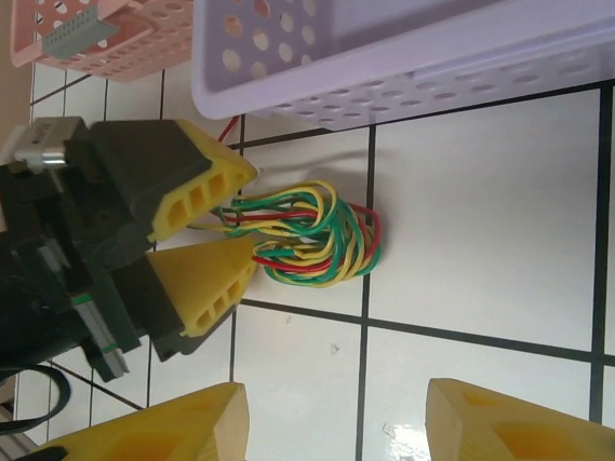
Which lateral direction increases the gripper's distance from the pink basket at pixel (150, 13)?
right
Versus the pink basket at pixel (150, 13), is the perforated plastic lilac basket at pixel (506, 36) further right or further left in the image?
right
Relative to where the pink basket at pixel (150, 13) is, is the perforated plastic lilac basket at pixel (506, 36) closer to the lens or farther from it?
closer
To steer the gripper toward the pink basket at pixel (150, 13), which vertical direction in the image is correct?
up
